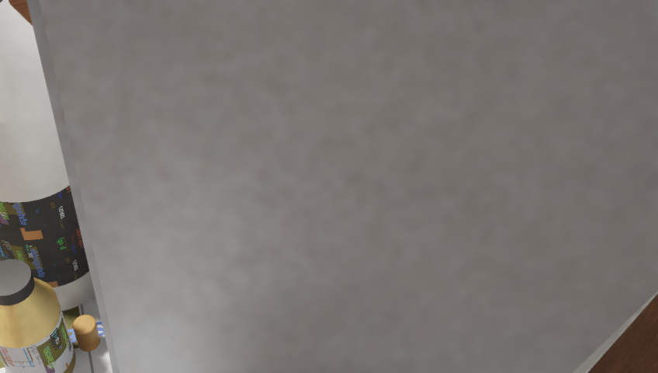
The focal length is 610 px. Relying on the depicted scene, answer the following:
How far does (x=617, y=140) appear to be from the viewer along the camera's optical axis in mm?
303

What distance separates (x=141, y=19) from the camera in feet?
0.686

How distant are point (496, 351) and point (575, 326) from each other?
0.063 m

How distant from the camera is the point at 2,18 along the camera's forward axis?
0.366 m

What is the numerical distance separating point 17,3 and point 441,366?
6.818 ft

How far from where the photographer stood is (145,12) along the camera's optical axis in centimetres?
20.7

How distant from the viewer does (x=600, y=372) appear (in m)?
1.463

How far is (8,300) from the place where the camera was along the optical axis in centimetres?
41.5

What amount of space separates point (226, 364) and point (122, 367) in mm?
68

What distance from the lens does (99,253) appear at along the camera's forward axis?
303 millimetres

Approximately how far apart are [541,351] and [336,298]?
218 mm

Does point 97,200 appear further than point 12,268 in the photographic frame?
No

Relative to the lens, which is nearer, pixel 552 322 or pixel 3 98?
pixel 3 98

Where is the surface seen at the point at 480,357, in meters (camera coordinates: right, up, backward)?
(0.121, -0.136, -0.483)

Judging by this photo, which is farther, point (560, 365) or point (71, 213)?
point (560, 365)

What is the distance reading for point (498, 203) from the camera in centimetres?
32.7

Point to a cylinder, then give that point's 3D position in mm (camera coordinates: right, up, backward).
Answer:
(86, 332), at (-203, -123, -509)

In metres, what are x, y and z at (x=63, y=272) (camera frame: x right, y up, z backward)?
(-0.225, -0.073, -0.514)
